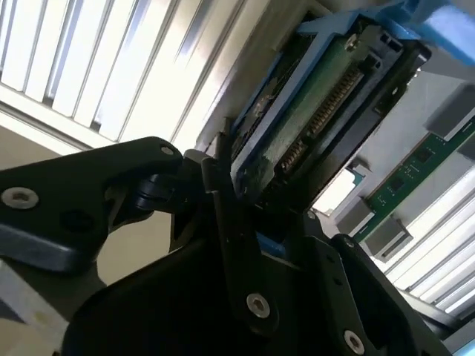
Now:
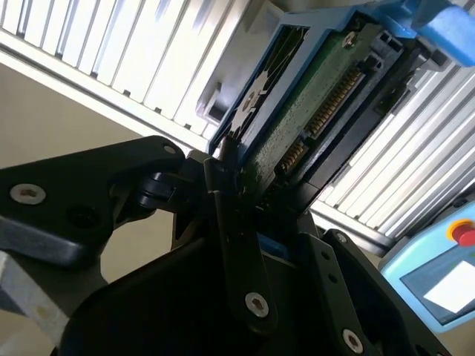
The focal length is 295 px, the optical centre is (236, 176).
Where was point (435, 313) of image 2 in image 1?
out of view
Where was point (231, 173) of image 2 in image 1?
moved
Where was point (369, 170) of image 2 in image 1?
[429, 235]
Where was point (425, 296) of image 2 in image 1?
out of view
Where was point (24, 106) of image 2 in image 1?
out of view
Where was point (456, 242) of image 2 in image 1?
out of view
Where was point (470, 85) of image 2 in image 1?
out of view
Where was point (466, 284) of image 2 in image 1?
out of view
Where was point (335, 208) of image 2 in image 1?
hidden
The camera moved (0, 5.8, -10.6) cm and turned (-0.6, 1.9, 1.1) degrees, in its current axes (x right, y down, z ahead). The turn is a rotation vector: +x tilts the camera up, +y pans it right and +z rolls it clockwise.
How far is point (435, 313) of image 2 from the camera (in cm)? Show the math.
Match in image 1: out of view, so can't triangulate
Depth by eye ≈ 47.6 cm
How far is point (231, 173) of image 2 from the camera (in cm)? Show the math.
Match in image 1: it moved, so can't triangulate
Depth by eye ≈ 12.6 cm
